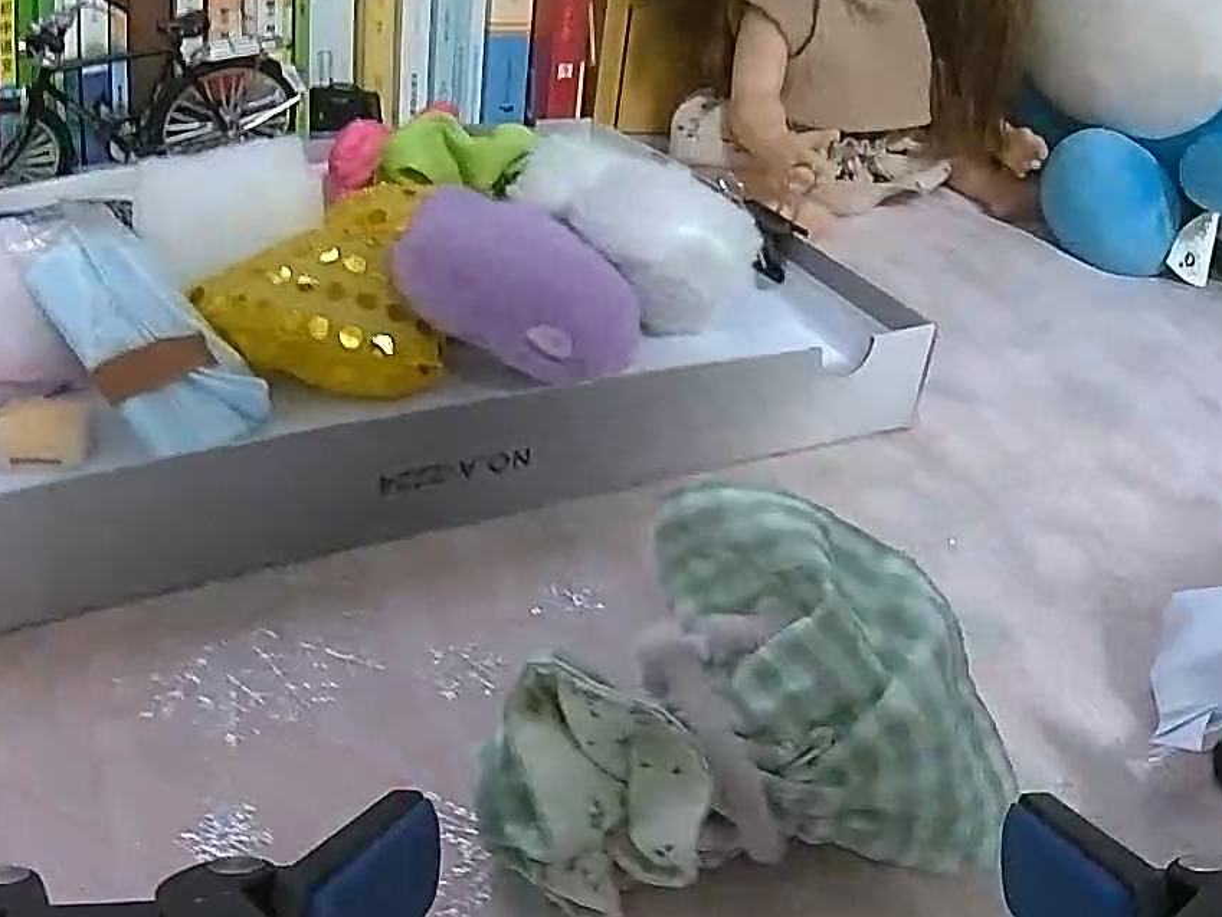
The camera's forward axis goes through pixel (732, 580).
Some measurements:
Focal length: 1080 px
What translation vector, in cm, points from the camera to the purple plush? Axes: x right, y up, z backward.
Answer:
-6.4, 7.4, -27.8
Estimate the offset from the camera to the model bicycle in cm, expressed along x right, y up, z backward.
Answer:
-22.3, 20.6, -41.7
